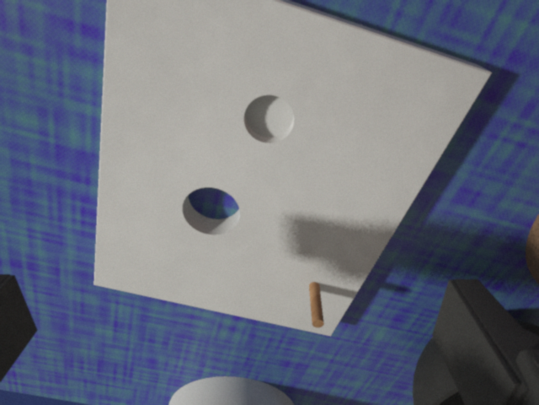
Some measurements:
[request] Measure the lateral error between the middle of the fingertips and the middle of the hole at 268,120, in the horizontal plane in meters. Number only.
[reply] 0.030
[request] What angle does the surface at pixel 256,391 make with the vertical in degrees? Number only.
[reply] 7
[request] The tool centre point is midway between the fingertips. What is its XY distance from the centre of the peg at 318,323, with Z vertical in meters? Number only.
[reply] 0.055
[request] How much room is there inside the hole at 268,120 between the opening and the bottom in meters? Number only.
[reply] 0.005
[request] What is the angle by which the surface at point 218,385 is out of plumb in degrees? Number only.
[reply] 7
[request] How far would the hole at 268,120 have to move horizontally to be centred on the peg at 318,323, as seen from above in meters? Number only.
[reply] 0.080
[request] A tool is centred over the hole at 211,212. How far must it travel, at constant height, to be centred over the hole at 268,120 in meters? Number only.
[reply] 0.044
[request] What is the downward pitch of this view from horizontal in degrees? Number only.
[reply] 57
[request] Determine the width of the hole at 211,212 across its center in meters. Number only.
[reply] 0.023
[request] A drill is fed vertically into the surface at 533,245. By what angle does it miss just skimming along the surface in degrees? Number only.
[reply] 1
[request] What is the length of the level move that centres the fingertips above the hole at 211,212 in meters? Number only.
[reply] 0.017
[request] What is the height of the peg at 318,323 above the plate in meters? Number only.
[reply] 0.021
